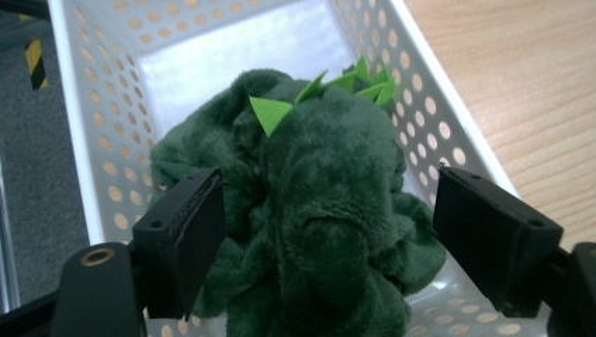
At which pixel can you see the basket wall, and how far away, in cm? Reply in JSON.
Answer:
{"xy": [106, 106], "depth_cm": 16.8}

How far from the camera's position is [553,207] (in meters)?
0.193

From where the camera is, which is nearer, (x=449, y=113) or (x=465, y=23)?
(x=449, y=113)

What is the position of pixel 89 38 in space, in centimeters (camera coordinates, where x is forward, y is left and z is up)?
(17.6, 12.2, 7.6)

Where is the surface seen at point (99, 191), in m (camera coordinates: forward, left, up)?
(0.137, 0.090, -0.010)

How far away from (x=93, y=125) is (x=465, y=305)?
211 mm

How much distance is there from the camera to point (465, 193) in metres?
0.084

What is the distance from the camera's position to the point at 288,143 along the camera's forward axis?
0.123 metres

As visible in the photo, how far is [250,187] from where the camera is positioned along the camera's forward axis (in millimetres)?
159

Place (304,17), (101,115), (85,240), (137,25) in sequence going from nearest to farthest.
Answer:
(101,115)
(137,25)
(304,17)
(85,240)

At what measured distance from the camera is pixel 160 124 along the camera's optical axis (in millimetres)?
219

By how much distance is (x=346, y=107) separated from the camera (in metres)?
0.124

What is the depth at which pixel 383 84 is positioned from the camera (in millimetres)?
171

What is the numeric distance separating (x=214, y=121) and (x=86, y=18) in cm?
10.1

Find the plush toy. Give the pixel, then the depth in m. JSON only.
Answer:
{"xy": [324, 232], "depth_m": 0.099}

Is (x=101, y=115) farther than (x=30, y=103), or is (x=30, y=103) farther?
(x=30, y=103)

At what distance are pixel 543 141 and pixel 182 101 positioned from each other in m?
0.253

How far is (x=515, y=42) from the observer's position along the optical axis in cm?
22.3

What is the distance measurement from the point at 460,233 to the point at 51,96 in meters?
1.174
